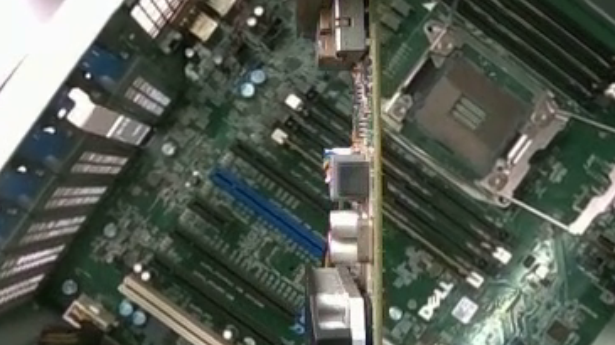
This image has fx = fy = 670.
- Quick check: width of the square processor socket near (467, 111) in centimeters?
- 5.8 cm
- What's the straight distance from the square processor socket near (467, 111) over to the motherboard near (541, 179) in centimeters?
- 6.0 cm
